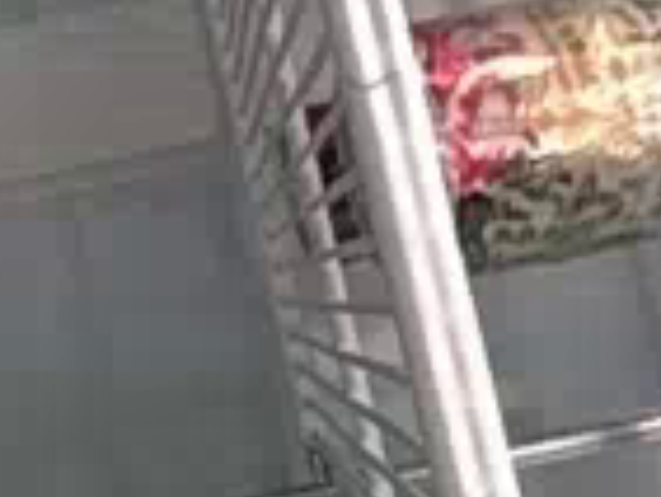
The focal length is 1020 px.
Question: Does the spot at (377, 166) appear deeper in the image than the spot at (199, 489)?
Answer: nope

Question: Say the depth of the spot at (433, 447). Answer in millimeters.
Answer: 206 mm

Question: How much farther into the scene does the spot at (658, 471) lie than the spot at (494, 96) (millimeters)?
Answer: 230 mm

